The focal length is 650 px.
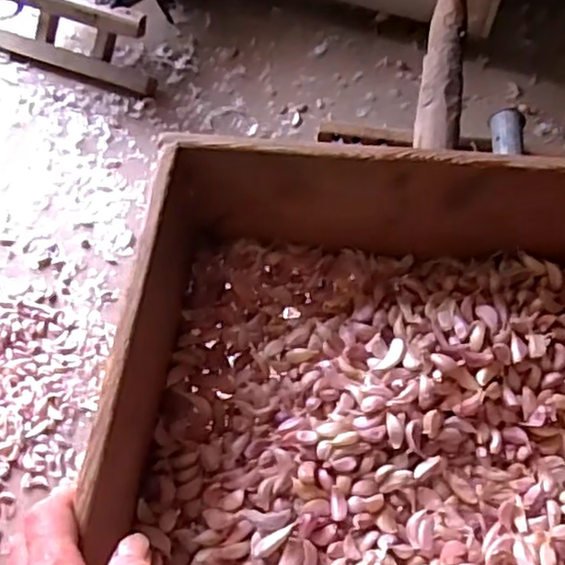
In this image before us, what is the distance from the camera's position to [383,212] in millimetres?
450

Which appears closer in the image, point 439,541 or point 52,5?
point 439,541

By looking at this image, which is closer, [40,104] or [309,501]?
[309,501]

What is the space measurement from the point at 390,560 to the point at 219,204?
0.849 ft

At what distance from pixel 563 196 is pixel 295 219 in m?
0.176

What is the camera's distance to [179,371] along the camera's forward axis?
448mm

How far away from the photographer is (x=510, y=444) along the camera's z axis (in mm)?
421

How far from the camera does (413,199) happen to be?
0.435 meters

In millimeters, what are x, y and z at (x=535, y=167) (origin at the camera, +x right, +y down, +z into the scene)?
(155, -70, 406)

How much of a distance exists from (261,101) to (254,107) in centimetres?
1.5

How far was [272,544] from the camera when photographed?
38.0 centimetres

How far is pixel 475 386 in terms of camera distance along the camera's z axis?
1.383 feet

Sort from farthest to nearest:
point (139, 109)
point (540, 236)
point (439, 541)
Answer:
point (139, 109) > point (540, 236) > point (439, 541)

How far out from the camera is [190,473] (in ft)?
1.350

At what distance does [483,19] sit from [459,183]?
24.07 inches

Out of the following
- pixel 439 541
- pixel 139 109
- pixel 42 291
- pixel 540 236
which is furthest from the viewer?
pixel 139 109

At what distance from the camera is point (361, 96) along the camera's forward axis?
0.982m

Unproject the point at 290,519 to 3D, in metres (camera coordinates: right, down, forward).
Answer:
(0.005, 0.146, 0.388)

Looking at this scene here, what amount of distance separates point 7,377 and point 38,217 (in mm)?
235

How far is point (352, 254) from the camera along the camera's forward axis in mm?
488

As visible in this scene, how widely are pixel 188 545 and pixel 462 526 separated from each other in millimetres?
171

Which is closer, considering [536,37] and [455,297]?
[455,297]

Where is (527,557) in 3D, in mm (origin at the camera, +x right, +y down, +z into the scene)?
(144, 161, 368)
